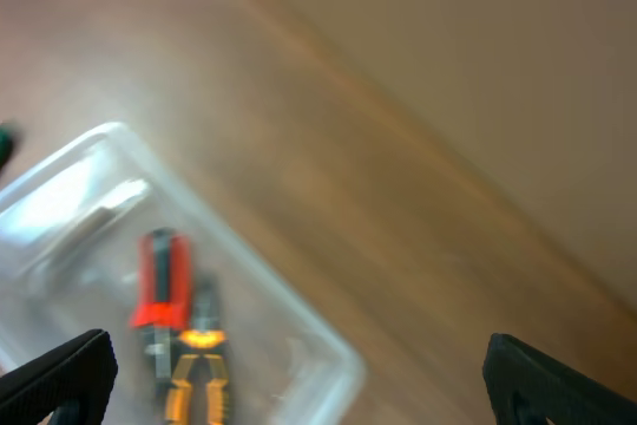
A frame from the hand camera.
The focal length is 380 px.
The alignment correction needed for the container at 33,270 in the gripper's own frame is 27.0 cm left and 14.2 cm down.
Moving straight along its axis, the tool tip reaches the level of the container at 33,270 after 24.8 cm.
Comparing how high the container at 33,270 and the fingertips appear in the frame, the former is higher.
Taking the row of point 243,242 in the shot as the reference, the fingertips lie below it.
